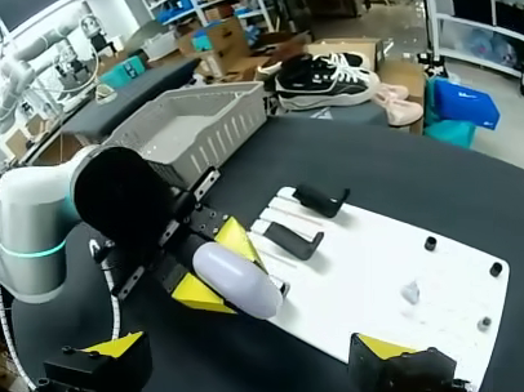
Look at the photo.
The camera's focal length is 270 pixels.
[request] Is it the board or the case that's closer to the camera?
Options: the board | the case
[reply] the case
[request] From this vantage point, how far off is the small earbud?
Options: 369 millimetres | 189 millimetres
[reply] 189 millimetres
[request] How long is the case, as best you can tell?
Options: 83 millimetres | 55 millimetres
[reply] 55 millimetres
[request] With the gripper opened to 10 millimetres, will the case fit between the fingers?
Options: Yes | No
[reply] No
